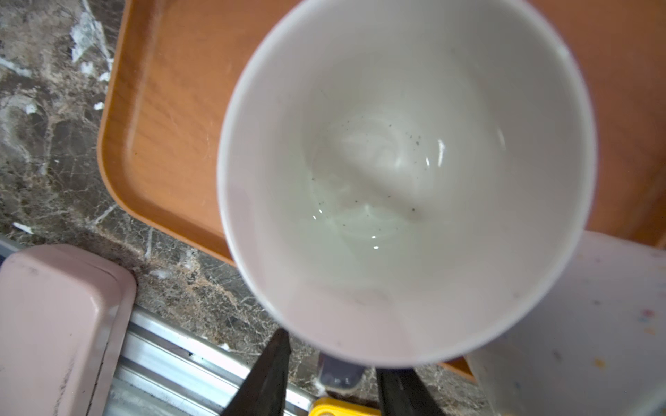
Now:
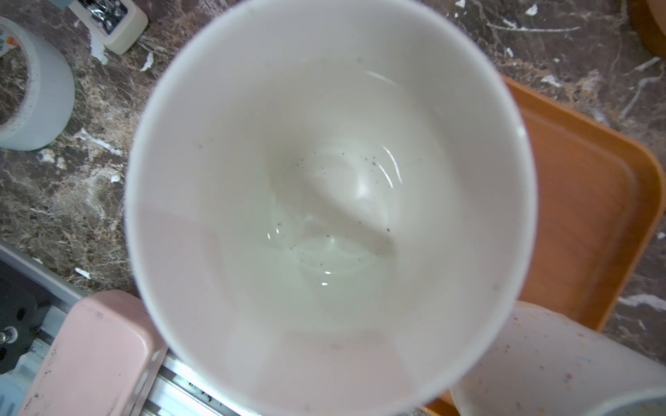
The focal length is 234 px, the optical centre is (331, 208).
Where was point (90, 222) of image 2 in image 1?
[15, 167]
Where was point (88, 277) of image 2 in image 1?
[31, 232]
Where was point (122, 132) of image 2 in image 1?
[24, 43]
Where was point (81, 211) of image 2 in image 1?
[2, 154]
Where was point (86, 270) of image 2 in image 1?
[26, 225]
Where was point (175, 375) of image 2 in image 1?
[149, 333]
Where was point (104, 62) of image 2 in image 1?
out of view
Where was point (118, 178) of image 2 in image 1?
[34, 108]
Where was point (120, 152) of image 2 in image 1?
[28, 72]
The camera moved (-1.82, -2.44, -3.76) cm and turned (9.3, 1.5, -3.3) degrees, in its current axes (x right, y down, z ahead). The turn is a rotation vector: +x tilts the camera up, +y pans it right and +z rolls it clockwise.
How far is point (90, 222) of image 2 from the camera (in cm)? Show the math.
Match in image 1: (15, 167)
Lens distortion: small
With the camera's turn undone = (15, 167) rotated by (-9.3, -1.5, 3.3) degrees = (6, 186)
Parallax in x = 6 - 90 = -84 px
Pixels from centre = 6 - 331 = -325 px
Depth = (focal length * move right - pixels from centre * move ahead) / parallax = (234 * (-1.82) - (-325) * (-3.76)) / (-84) = (-425.88 - 1222) / (-84) = -1647.88 / (-84) = 19.6 cm
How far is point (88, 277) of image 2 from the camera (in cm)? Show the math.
Match in image 1: (31, 232)
Lens distortion: small
With the camera's turn undone = (31, 232) rotated by (-9.3, -1.5, 3.3) degrees = (4, 254)
Parallax in x = 4 - 88 = -84 px
Pixels from centre = 4 - 331 = -327 px
Depth = (focal length * move right - pixels from centre * move ahead) / parallax = (234 * (-1.82) - (-327) * (-3.76)) / (-84) = (-425.88 - 1229.52) / (-84) = -1655.4 / (-84) = 19.7 cm
